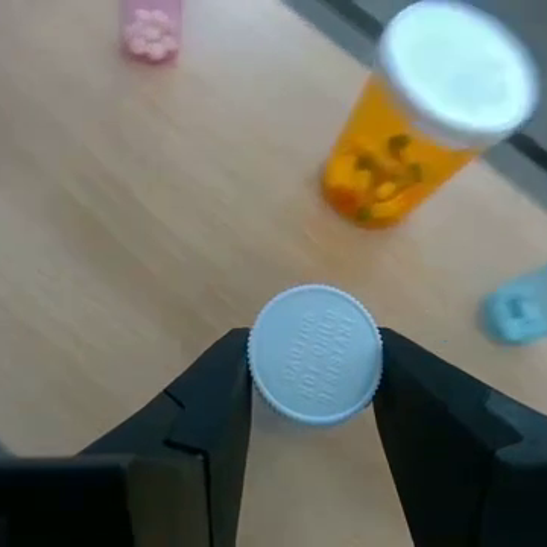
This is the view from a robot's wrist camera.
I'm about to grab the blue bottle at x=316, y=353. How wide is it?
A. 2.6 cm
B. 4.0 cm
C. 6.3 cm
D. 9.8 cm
A
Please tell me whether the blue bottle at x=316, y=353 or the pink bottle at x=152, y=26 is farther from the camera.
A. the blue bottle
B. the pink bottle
B
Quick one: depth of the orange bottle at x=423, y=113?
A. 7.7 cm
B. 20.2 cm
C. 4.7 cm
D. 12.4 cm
D
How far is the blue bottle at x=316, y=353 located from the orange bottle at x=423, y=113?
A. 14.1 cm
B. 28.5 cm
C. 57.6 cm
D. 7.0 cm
D
